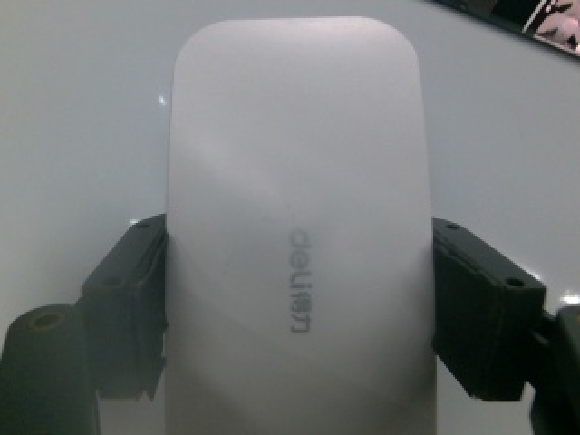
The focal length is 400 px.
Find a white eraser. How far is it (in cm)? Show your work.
Location: (301, 272)
Edge pixels: (167, 226), (430, 226)
Apparent size = 430 − 167 = 263 px
Physical size ≈ 5.8 cm
Depth = focal length × physical size ÷ apparent size = 400 × 5.8 ÷ 263 = 8.8 cm
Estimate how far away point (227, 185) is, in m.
0.09
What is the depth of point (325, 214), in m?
0.09
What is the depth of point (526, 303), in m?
0.07
